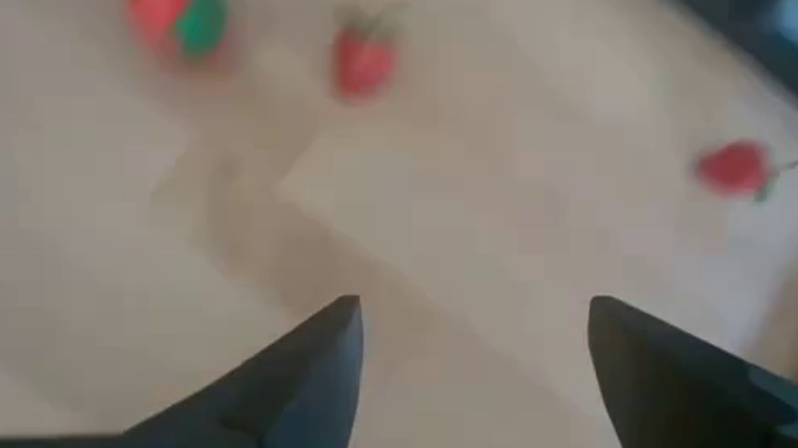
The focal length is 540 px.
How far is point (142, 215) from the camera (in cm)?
25.9
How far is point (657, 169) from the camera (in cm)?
30.9
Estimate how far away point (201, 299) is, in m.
0.260
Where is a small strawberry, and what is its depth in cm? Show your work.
Position in the image: (736, 169)
Edges: (741, 194), (758, 144)
Size in the image = sqrt((758 - 741)**2 + (194 - 144)**2) = 53 px
True size ~ 3.0 cm
Distance from the camera = focal length * true size / size in the image = 540 * 3.0 / 53 = 30.6 cm
